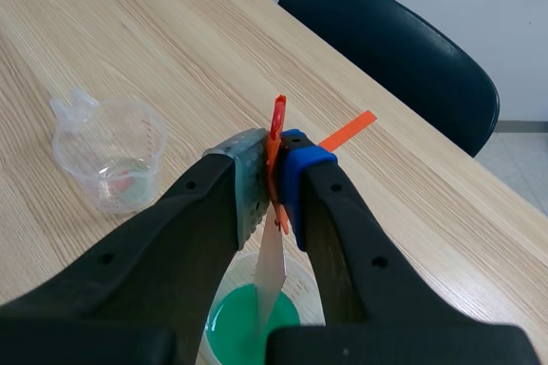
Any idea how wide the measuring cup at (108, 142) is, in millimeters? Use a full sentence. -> The width of the measuring cup at (108, 142) is 88mm.
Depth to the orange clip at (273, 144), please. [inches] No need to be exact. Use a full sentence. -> In this image, the depth of the orange clip at (273, 144) is roughly 5in.
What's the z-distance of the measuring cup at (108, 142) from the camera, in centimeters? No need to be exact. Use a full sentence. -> The measuring cup at (108, 142) lies at roughly 42cm from the camera.
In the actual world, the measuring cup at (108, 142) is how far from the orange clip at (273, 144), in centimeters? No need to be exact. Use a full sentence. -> The distance from the measuring cup at (108, 142) to the orange clip at (273, 144) is 36cm.
